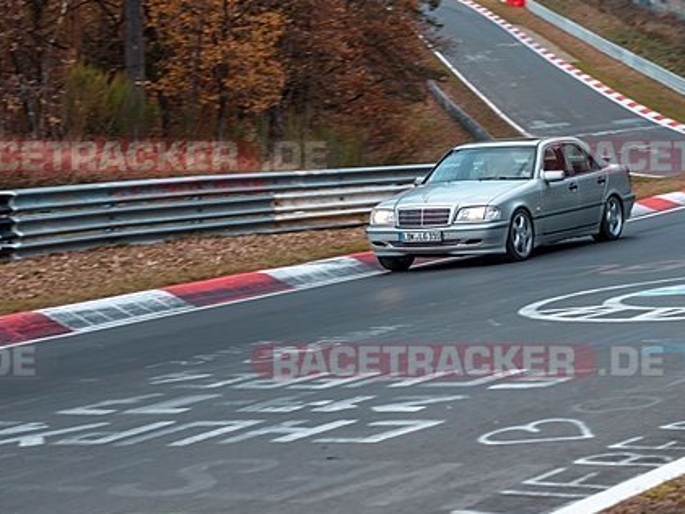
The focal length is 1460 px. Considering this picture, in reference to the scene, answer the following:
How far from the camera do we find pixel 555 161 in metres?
18.8

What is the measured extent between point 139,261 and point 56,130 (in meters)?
7.92

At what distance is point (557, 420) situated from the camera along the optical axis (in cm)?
852

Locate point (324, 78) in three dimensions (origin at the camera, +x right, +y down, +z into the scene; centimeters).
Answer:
(-48, -476, 3906)

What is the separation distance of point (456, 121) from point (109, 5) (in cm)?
2372

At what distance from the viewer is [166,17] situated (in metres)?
35.0

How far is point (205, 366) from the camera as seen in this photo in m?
11.3

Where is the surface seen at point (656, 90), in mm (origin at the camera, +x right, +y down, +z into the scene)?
(13224, -7024, 60703)

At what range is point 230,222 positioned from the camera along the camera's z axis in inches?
834

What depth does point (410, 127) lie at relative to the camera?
4924cm

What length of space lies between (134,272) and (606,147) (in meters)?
31.9

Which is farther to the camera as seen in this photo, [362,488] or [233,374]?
[233,374]

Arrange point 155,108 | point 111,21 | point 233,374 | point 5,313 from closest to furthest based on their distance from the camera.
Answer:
point 233,374
point 5,313
point 155,108
point 111,21

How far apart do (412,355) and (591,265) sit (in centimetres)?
598

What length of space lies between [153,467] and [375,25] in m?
33.5

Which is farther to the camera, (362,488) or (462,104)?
(462,104)

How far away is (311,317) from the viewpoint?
1382cm

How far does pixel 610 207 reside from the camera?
1987 centimetres

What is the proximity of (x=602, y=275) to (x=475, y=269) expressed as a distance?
88.2 inches

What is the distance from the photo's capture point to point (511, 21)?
78891mm

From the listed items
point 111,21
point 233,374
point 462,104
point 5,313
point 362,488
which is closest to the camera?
point 362,488

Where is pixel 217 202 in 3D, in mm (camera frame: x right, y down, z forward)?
(-1772, -777, 20954)

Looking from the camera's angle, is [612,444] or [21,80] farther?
[21,80]
